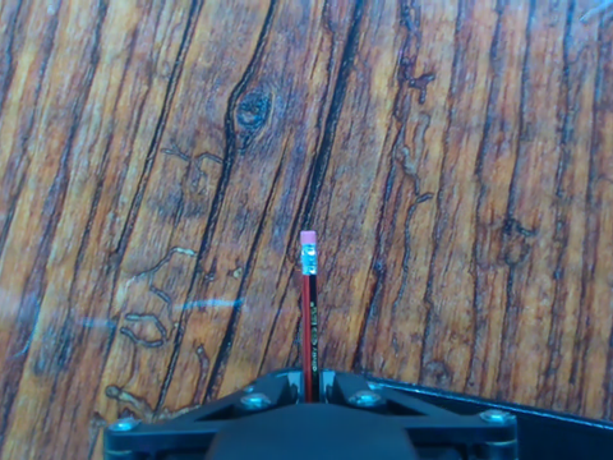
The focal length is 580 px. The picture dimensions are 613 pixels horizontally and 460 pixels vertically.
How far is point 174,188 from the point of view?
1.112 feet

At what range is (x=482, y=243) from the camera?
33.8 centimetres

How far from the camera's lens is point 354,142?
1.124ft

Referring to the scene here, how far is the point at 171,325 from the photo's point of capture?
0.332m

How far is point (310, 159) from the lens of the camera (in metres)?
0.341

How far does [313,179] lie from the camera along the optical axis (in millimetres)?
340

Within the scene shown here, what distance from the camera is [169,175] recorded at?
13.37 inches

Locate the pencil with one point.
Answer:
(309, 307)

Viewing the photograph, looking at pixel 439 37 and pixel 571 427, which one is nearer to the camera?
pixel 571 427

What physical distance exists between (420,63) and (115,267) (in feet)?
0.711

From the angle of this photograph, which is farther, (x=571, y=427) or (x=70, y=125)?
(x=70, y=125)

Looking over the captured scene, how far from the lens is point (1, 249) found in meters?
0.335

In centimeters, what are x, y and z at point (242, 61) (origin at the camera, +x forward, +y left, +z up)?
(34.6, 3.9, 10.1)

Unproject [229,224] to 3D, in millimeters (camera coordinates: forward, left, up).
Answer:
(337, 45, 3)

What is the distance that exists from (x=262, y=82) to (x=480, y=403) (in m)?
0.223

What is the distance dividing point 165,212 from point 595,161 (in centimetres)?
25.7

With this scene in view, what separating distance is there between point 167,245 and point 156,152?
55 millimetres
